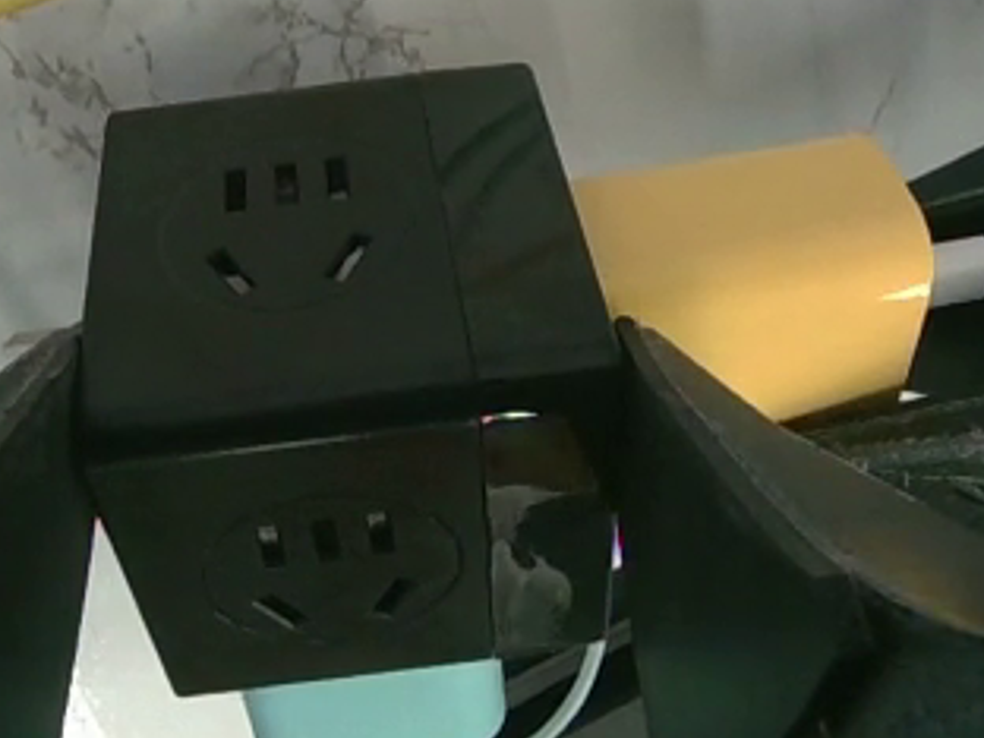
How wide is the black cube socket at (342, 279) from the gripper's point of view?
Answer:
2.2 inches.
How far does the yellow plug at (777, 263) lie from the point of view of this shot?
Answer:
5.9 inches.
